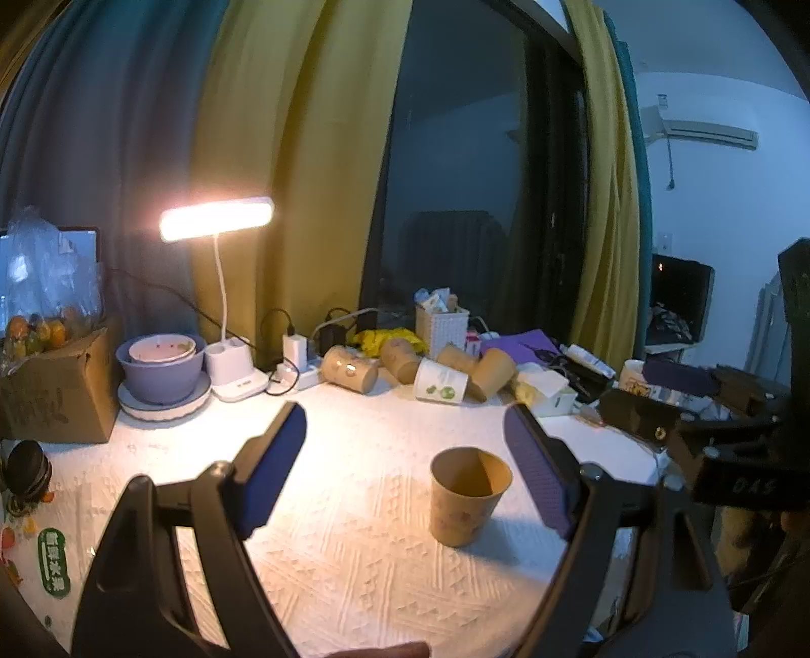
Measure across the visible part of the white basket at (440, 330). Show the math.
Actual span ~ 11.5 cm
Edges: (415, 331), (466, 333)
Apparent span = sqrt((466 - 415)**2 + (333 - 331)**2) = 51 px
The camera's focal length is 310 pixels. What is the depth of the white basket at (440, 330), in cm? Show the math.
Distance from the camera = focal length * actual span / apparent span = 310 * 11.5 / 51 = 69.9 cm
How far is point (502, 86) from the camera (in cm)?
91.9
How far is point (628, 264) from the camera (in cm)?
97.4
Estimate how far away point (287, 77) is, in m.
0.397
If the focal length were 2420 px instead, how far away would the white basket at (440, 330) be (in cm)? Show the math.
Distance from the camera = focal length * actual span / apparent span = 2420 * 11.5 / 51 = 545.7 cm
